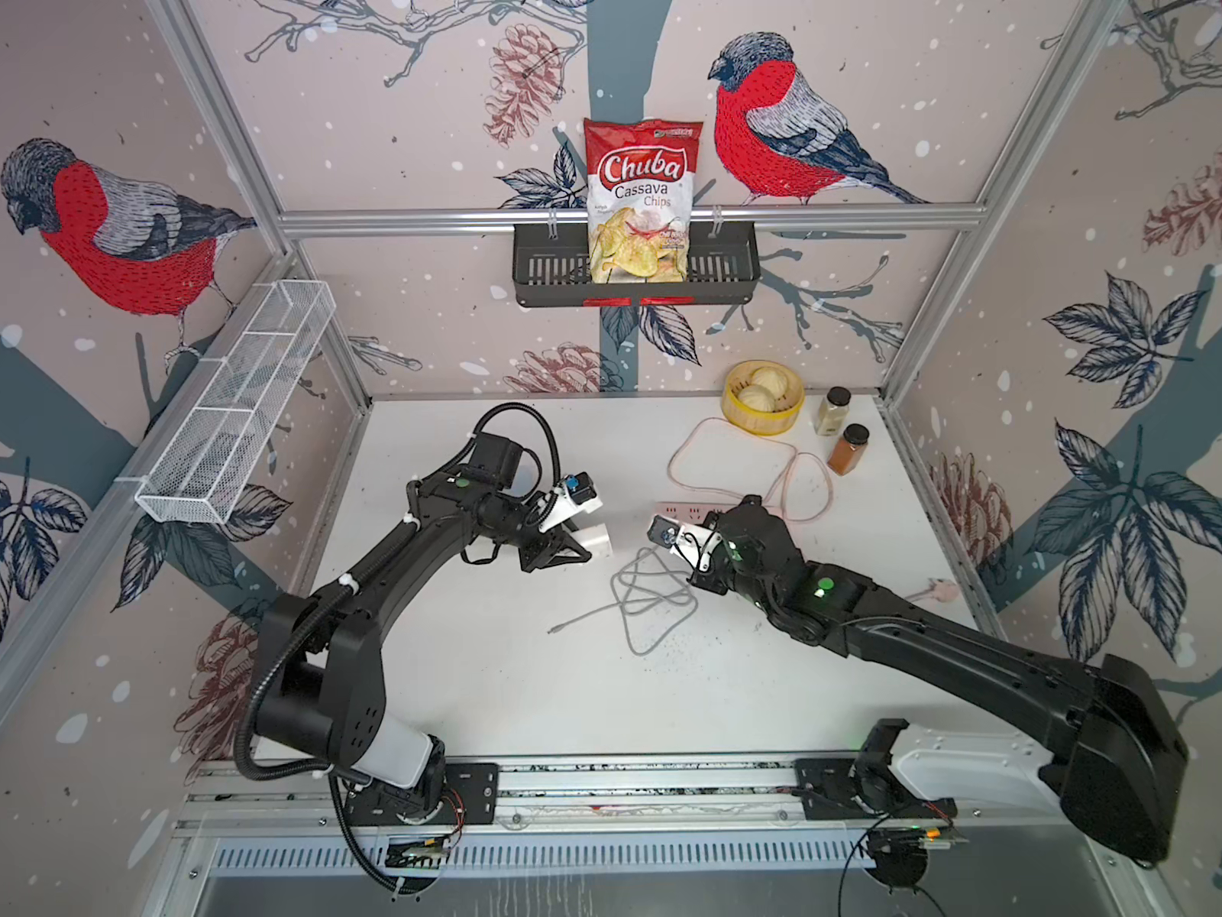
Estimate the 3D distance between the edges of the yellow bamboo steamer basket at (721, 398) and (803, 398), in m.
0.179
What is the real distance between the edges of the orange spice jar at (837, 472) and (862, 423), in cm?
10.5
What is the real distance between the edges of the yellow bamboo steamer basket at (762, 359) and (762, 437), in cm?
18.0
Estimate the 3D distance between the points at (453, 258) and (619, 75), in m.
0.429
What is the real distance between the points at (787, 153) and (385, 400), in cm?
94.3
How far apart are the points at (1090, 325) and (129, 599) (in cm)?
129.9
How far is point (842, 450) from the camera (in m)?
1.045
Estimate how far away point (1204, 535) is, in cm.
63.2
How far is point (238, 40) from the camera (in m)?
0.763
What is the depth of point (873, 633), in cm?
52.5
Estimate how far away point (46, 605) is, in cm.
54.2
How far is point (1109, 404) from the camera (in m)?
0.741
